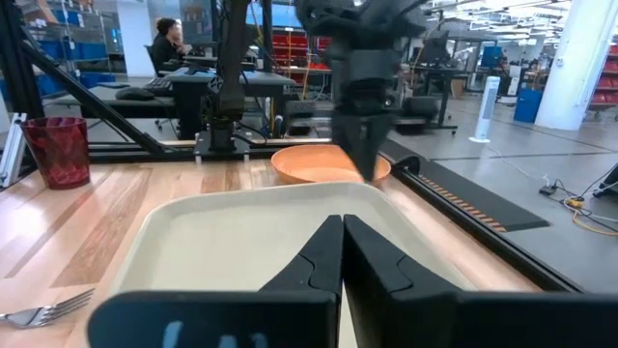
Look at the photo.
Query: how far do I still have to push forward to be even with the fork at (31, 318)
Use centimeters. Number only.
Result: 13.5
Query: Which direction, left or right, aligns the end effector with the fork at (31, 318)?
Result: left
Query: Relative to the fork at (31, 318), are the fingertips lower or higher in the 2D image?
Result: higher
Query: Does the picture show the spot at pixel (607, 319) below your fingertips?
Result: yes
